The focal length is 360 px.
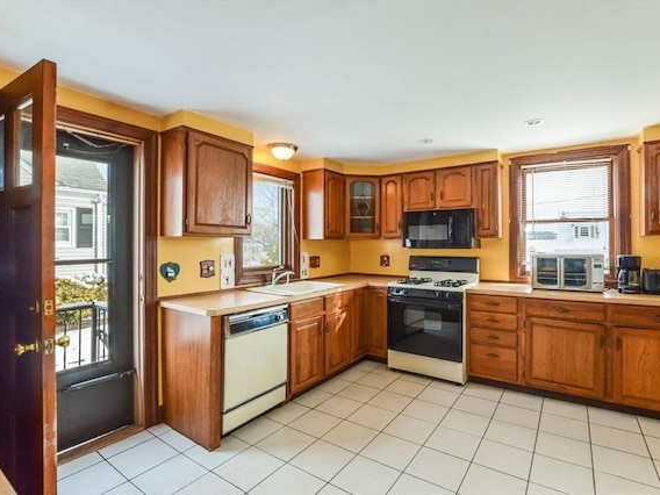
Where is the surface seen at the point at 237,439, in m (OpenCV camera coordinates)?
(-0.62, 1.29, 2.41)

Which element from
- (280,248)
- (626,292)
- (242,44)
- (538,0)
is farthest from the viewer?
(280,248)

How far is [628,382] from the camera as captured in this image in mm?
2628

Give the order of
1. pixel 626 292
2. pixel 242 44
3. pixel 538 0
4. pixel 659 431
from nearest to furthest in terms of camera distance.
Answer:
pixel 538 0
pixel 242 44
pixel 659 431
pixel 626 292

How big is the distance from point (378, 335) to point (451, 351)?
82cm

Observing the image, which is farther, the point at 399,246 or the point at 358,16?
the point at 399,246

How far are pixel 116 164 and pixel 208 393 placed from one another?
171 cm

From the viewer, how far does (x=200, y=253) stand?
2924mm

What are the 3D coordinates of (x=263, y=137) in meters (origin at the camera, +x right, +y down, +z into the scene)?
(-0.59, -0.98, 3.18)

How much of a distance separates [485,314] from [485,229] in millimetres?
876

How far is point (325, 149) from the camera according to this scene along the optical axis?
3562 millimetres

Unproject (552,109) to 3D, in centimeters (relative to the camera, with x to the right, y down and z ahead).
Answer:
(158, -97, 247)

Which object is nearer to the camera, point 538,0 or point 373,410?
point 538,0

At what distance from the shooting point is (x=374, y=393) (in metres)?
3.11

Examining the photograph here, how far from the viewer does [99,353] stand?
252 centimetres

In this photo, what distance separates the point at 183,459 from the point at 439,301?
236 centimetres

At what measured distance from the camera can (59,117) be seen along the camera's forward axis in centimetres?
216

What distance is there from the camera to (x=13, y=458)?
63.0 inches

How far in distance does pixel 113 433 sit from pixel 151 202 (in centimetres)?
162

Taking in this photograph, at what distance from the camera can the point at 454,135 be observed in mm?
3074

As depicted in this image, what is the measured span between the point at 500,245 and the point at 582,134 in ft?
4.08

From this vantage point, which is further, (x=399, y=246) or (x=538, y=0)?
(x=399, y=246)

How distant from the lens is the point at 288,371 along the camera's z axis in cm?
287
